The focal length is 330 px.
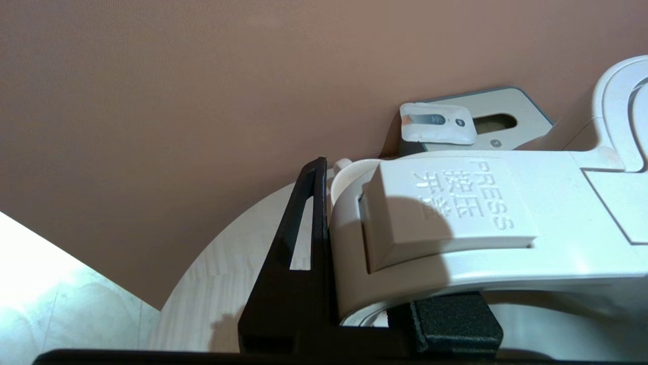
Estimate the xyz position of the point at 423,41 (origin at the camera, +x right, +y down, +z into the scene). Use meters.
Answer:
(0.115, -0.168, 0.384)

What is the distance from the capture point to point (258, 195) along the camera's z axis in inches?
20.75

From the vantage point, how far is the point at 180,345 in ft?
1.204

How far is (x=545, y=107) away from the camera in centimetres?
55.2

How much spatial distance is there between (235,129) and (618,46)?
557mm

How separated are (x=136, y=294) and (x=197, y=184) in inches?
15.38

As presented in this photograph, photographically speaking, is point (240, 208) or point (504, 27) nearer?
point (504, 27)

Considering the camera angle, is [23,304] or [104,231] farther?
[23,304]

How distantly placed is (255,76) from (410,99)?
21.4 cm

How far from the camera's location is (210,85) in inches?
14.06

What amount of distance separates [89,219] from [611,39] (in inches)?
30.85

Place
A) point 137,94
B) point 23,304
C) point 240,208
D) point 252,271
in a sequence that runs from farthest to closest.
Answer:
point 23,304, point 240,208, point 252,271, point 137,94

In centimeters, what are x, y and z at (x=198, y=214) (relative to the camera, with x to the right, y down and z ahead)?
(-20.2, 4.6, 52.4)

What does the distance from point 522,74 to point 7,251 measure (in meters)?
1.858

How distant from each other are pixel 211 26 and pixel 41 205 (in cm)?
33.5

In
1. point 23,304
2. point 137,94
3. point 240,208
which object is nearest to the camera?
point 137,94

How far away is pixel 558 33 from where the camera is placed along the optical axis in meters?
0.429

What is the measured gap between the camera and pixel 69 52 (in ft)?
0.971

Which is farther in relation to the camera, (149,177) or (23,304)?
(23,304)

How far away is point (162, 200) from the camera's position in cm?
47.6

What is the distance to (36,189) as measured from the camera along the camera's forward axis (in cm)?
40.4

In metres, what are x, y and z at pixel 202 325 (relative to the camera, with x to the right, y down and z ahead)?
(-0.144, 0.163, 0.382)

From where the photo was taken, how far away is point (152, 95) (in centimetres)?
34.8
